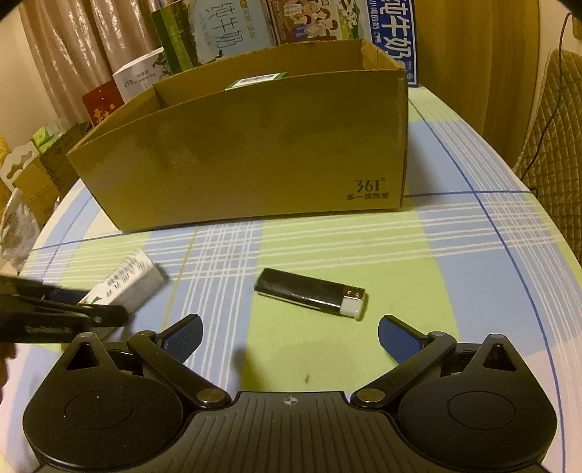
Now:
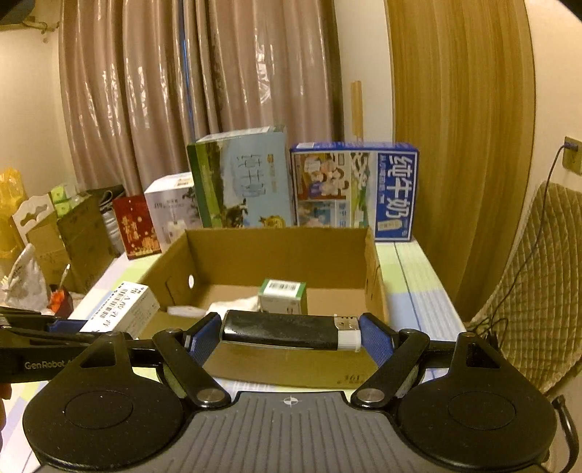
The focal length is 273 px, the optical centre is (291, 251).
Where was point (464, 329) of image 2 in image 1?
[500, 158]
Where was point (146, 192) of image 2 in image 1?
[115, 74]
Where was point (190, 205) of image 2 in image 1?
[161, 72]
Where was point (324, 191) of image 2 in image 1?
[310, 34]
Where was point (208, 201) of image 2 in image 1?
[181, 61]
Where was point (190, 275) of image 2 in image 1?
hidden
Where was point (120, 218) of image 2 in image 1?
[92, 112]
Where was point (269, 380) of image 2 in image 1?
[252, 207]
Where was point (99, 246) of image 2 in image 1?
hidden
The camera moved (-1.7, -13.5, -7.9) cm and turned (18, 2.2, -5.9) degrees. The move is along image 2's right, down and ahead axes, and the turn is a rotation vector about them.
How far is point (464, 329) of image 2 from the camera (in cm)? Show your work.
Match in image 1: (500, 158)
Lens distortion: too large to triangulate
Depth ≈ 37.1 cm
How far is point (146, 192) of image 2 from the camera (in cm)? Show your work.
Match in image 1: (115, 74)
Lens distortion: too large to triangulate
Depth ≈ 55.2 cm
